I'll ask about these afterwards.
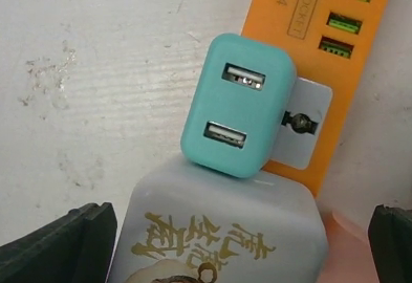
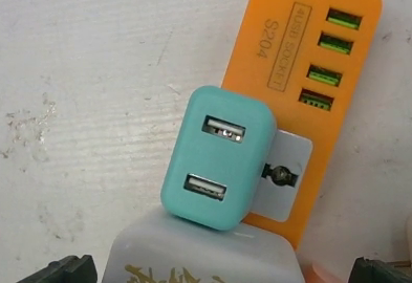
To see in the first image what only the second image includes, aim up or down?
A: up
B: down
A
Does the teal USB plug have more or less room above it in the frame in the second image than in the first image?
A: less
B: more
B
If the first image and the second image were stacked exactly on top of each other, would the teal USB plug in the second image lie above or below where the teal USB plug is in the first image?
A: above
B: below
B
